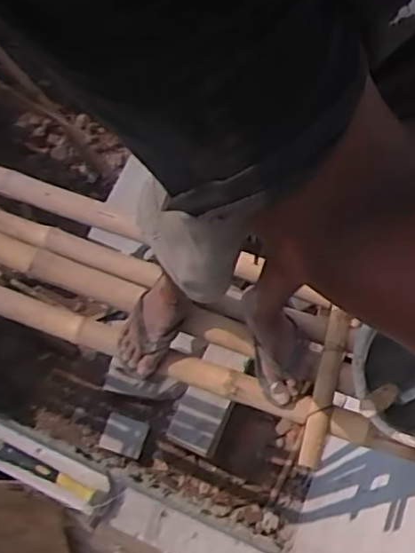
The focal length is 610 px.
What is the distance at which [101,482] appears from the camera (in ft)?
3.83

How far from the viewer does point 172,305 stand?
4.047 feet

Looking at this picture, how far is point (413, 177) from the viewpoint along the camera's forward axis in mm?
245

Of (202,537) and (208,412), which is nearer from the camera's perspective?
(202,537)

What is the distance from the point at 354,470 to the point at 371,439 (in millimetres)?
1182

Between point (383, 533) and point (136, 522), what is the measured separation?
0.78 meters

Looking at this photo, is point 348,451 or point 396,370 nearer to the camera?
point 396,370

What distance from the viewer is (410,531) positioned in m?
1.39

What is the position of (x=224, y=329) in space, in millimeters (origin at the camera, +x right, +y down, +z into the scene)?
(35, 108, 1232)

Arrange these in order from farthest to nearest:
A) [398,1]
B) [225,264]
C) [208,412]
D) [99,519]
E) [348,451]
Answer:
1. [208,412]
2. [348,451]
3. [99,519]
4. [225,264]
5. [398,1]

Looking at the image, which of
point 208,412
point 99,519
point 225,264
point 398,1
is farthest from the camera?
point 208,412

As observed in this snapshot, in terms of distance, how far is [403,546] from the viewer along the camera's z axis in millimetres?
1389

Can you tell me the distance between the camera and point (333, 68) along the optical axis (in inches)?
8.21

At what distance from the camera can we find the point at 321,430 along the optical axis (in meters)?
1.21

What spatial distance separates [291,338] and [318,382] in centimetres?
10.2

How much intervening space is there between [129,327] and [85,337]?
150 millimetres

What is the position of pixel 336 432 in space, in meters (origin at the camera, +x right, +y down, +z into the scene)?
(0.257, 0.311, 1.200)

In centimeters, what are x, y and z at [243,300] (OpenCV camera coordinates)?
(7.7, 5.1, 128.2)

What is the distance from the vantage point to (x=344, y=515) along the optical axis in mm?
2109

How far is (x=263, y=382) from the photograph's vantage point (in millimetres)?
1225

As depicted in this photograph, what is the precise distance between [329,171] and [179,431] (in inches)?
102.63

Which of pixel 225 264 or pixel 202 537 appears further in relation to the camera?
pixel 202 537
